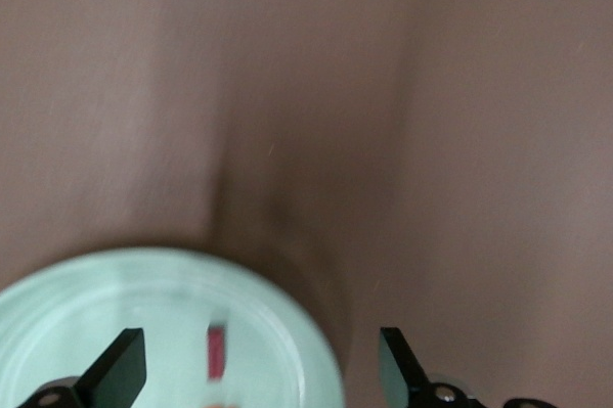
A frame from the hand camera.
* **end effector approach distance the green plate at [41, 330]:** 0.022 m
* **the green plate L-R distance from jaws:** left: 0.108 m
